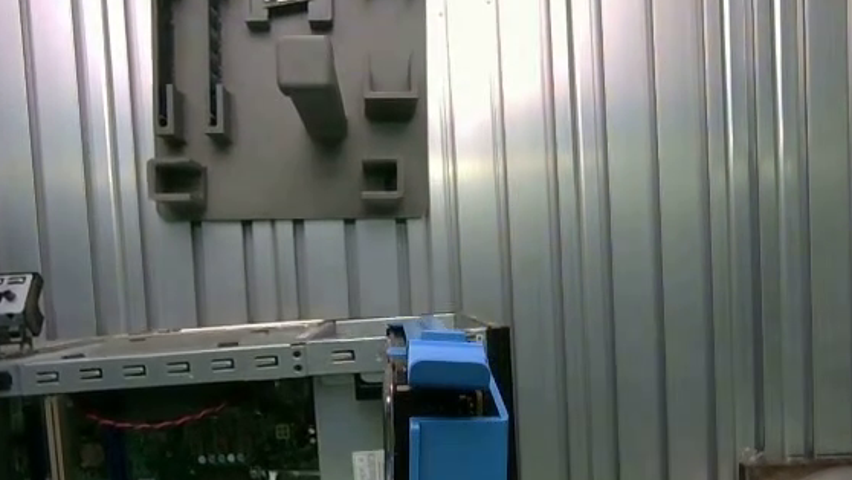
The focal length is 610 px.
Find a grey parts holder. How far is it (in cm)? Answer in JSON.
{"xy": [290, 94], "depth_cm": 33.5}
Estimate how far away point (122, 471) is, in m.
0.455
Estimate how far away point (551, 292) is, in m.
0.473
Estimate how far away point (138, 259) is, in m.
0.469
